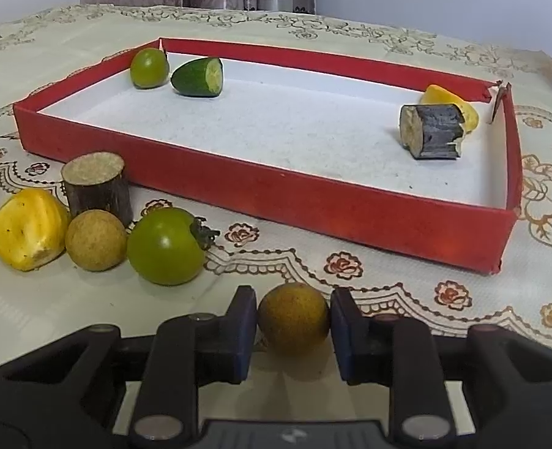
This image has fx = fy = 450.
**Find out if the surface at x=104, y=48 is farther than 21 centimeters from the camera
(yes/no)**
Yes

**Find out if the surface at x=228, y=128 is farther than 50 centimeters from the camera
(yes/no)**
No

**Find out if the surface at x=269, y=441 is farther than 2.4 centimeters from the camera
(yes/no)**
Yes

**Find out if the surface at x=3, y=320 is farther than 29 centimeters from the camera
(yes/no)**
No

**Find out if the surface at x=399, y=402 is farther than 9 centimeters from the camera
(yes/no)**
No

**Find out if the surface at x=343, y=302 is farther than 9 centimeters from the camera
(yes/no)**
Yes

